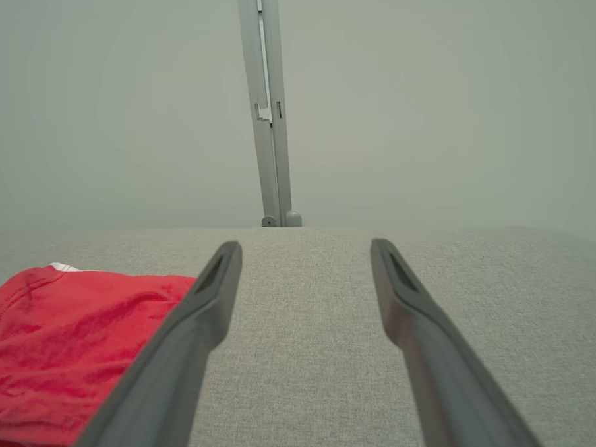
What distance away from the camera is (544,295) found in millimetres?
321

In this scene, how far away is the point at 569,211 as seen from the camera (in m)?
0.734

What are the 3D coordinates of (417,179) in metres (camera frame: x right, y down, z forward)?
(0.270, -0.098, 0.735)

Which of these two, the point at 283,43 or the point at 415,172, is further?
the point at 415,172

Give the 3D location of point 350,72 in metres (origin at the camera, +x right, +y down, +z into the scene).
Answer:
(0.105, -0.301, 0.649)

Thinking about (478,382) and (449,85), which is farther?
(449,85)

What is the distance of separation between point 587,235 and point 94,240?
1.022 metres

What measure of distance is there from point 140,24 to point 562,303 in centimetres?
80.4

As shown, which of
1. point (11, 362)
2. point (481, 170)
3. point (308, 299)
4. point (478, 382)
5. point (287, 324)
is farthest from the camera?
point (481, 170)

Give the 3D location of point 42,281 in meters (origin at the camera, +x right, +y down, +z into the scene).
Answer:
(-0.225, 0.052, 0.279)

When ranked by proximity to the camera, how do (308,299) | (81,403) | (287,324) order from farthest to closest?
1. (308,299)
2. (287,324)
3. (81,403)

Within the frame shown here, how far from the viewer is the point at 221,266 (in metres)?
0.097

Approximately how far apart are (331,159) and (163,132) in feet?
1.261

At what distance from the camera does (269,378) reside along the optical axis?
0.816 feet

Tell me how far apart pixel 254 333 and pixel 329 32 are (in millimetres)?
579

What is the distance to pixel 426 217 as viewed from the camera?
2.542ft

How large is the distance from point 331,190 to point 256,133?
216 mm

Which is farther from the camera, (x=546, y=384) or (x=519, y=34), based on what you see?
(x=519, y=34)

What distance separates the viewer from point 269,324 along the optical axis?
11.71 inches

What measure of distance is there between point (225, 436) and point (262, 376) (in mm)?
48

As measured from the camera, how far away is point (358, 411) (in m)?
0.225

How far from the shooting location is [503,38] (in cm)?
59.5

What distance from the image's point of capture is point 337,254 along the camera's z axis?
400mm
